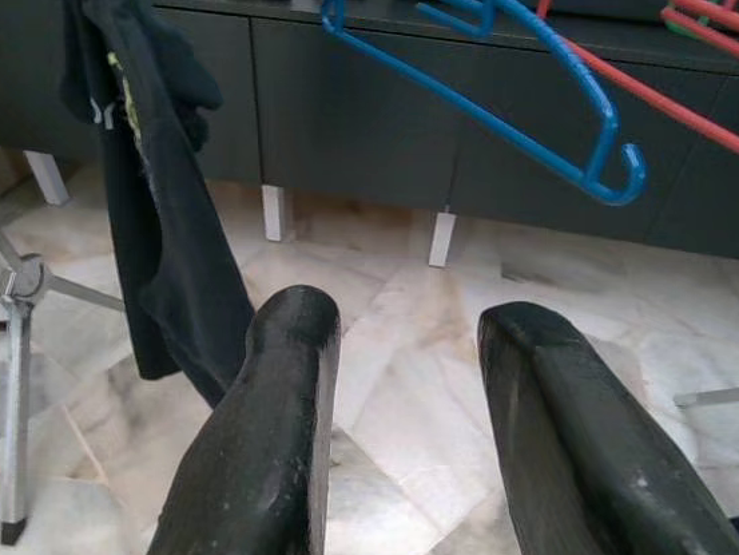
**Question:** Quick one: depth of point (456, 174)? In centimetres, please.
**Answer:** The depth is 102.6 cm.

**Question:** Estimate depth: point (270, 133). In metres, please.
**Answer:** About 1.047 m.

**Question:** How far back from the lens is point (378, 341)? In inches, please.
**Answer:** I'd estimate 43.4 in.

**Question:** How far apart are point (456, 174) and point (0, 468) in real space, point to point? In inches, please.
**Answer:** That's roughly 36.3 in.

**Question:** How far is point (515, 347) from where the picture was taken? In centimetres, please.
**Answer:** About 8.3 cm from the camera.

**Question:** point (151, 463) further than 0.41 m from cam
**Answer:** yes

